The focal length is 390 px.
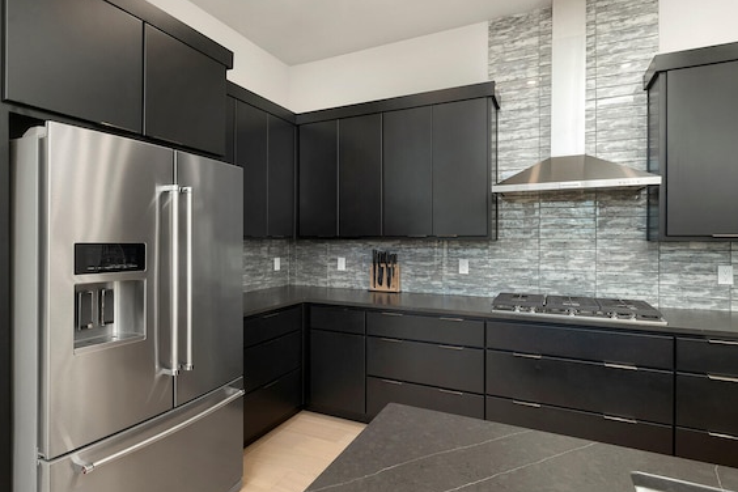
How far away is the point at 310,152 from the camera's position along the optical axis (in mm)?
3404

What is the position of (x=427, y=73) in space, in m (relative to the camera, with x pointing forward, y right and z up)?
(3.29, 0.49, 1.45)

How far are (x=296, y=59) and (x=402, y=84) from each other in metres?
1.12

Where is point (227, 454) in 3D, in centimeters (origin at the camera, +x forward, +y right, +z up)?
(206, -73, -108)

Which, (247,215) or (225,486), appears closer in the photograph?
(225,486)

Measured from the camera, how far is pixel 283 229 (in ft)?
10.9

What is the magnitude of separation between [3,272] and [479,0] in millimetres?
3096

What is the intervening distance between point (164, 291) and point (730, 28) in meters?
3.60

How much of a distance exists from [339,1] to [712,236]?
2829 millimetres

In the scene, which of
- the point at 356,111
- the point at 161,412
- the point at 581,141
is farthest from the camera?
the point at 356,111

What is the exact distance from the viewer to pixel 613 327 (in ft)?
7.15

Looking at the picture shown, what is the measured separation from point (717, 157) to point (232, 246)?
2764 mm

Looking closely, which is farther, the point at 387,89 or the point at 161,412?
the point at 387,89

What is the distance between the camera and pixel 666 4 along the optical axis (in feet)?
8.37

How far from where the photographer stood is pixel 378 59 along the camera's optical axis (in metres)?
3.48

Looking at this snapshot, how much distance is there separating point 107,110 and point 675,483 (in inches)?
84.9

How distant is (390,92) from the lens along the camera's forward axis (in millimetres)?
3427

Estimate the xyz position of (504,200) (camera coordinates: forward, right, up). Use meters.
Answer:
(3.03, 1.05, 0.35)

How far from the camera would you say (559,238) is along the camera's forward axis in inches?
112

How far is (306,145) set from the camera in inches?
135

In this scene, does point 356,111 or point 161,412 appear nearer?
point 161,412

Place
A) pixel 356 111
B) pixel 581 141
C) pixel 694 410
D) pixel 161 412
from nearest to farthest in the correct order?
pixel 161 412 → pixel 694 410 → pixel 581 141 → pixel 356 111

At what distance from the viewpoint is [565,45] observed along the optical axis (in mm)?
2693
